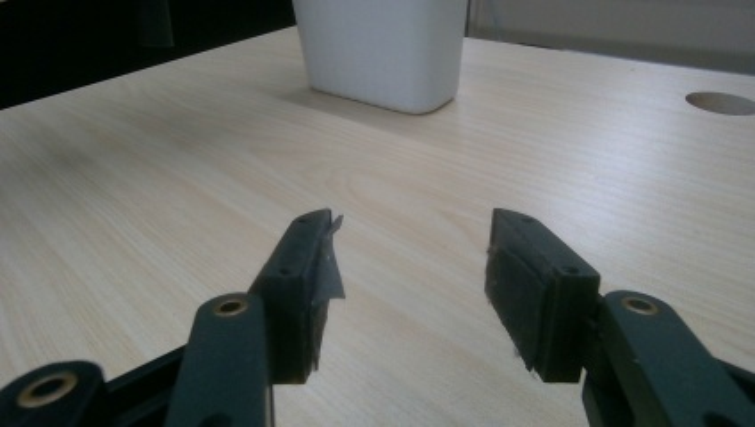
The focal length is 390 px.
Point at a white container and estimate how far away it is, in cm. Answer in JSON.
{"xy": [381, 45], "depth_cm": 29.7}
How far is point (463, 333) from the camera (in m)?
0.159
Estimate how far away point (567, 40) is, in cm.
145.4
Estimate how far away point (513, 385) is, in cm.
14.1
